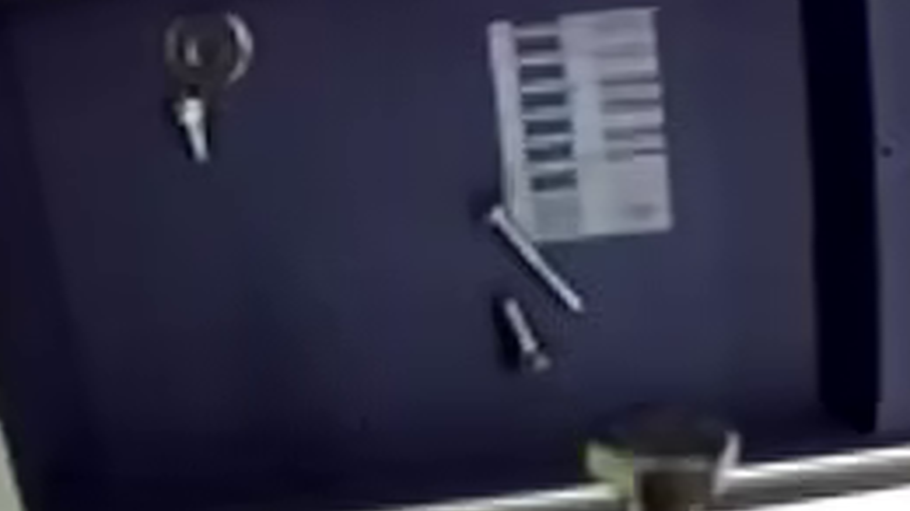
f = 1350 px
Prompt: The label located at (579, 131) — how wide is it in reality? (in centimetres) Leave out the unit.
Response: 3.5

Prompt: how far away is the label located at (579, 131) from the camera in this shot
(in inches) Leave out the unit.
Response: 11.2

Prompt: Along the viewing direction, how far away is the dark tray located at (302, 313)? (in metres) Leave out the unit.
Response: 0.302

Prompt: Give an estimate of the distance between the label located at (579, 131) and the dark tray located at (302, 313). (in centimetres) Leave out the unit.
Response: 7.4

